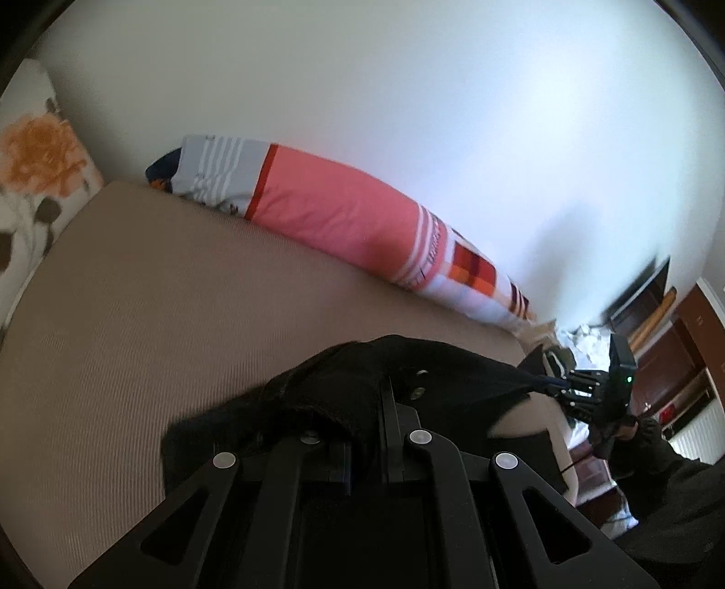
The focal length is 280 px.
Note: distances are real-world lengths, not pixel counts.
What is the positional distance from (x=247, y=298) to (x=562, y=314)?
4.128 ft

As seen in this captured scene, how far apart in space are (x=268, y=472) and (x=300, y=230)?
430 millimetres

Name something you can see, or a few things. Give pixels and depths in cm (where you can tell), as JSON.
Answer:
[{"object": "beige bed", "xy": [133, 318], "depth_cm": 21.0}, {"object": "white wall", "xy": [407, 90], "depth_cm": 39.0}, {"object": "floral pillow", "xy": [32, 181]}]

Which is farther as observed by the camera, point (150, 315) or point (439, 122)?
point (439, 122)

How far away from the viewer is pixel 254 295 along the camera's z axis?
0.336 m

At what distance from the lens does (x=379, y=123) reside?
42.4 centimetres

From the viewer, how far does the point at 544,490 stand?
46 millimetres

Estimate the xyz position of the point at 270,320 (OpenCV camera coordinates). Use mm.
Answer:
(-111, 31, 326)

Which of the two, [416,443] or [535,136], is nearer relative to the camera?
[416,443]

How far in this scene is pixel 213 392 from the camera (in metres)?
0.224

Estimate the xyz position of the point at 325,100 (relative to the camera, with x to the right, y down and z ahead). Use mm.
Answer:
(-61, -319, 379)

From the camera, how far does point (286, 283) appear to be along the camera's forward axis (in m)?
0.388

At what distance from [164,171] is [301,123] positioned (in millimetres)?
245

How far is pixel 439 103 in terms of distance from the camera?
412mm

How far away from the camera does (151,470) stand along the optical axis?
0.140 metres

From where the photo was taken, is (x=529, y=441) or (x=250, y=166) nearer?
(x=250, y=166)

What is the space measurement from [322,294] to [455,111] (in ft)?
1.366

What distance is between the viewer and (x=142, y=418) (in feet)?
0.536
